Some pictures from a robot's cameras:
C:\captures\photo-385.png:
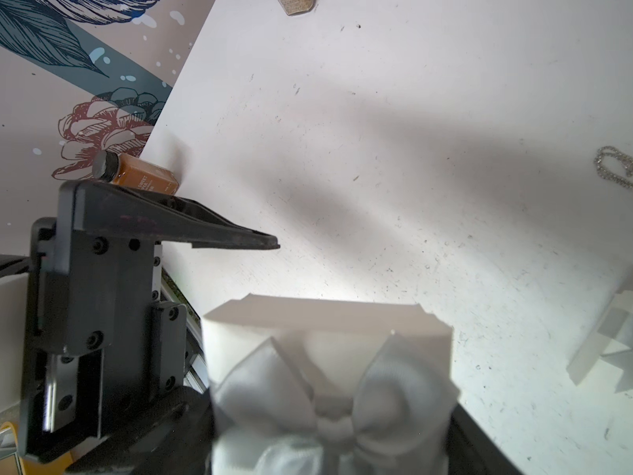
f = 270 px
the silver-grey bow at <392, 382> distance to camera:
66 mm
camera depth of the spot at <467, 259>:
254 mm
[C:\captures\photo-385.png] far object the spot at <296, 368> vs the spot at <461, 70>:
The spot at <461, 70>
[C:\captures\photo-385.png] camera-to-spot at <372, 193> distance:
307 mm
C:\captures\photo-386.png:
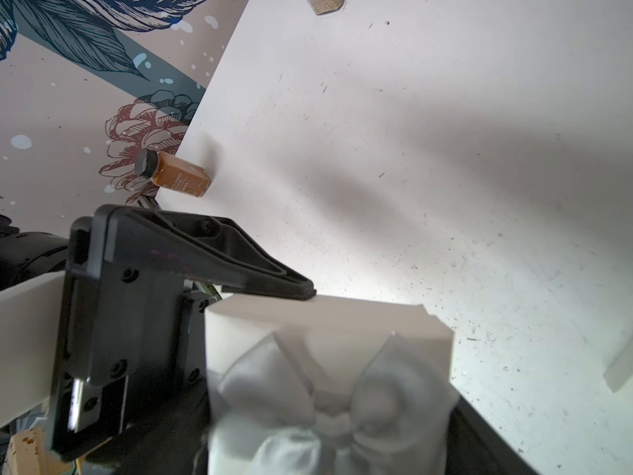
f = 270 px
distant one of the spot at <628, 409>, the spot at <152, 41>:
The spot at <152, 41>
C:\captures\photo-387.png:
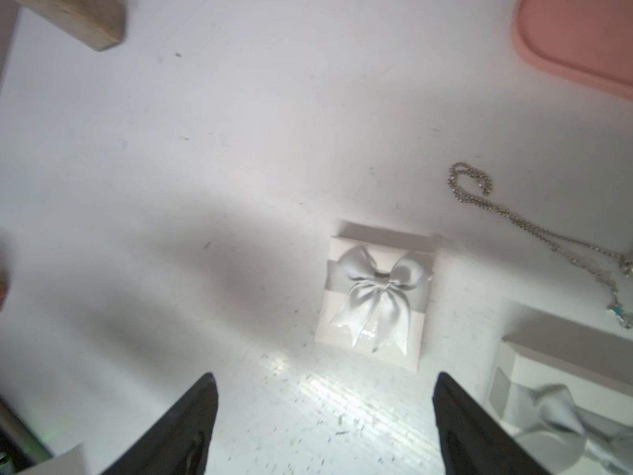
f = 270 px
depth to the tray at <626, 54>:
153 mm
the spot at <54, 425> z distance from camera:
322 mm
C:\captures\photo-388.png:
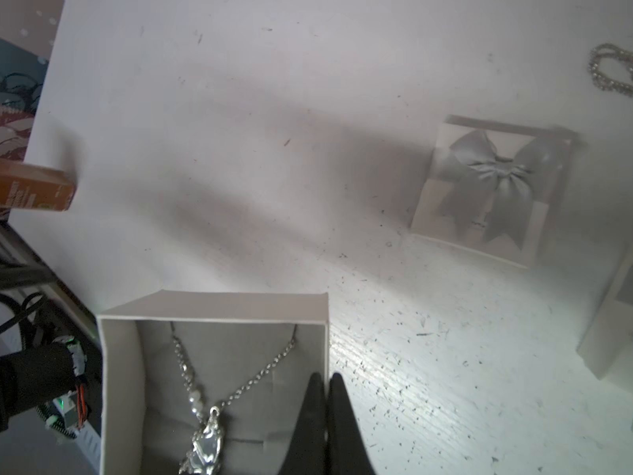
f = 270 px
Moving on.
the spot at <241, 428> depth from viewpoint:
100 mm
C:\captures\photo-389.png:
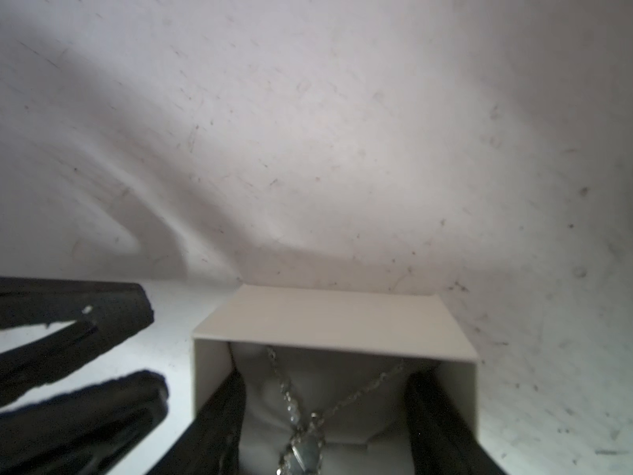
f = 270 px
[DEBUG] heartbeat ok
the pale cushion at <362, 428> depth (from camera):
92 mm
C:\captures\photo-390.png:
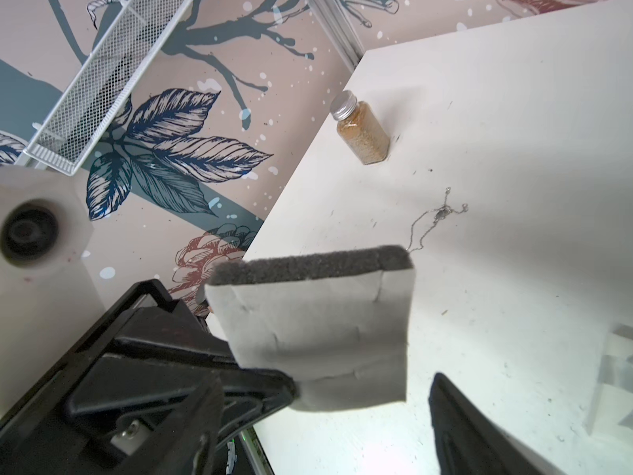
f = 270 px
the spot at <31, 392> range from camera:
114 mm
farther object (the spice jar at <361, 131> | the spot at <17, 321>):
The spice jar at <361, 131>
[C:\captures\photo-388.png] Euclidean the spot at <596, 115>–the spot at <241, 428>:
250 mm
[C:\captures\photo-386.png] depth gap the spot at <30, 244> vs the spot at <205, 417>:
89 mm
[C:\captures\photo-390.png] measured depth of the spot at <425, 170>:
391 mm
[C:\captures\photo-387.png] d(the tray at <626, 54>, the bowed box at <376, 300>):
207 mm
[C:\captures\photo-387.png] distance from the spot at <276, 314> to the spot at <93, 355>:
234 mm
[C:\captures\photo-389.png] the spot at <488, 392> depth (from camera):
97 mm
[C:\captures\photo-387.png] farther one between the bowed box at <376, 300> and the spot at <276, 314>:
The spot at <276, 314>
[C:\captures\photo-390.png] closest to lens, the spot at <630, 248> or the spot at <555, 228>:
The spot at <630, 248>
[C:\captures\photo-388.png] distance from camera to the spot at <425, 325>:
196 mm
